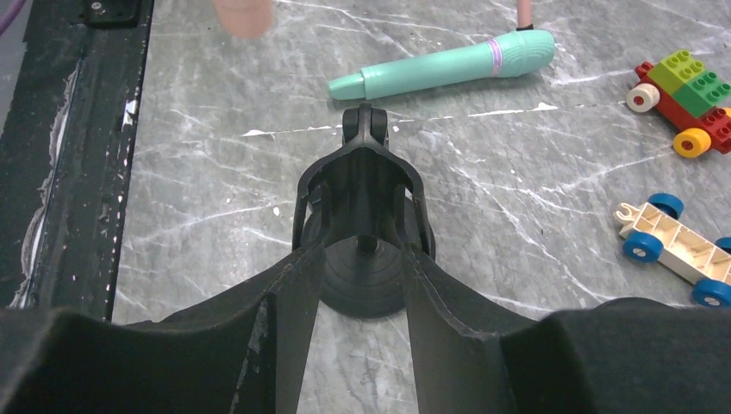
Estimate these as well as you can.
lateral correction for the mint-green microphone at x=449, y=67: Right
the mint-green microphone at x=449, y=67 forward separation from the fingertips along the tool axis: 10.3in
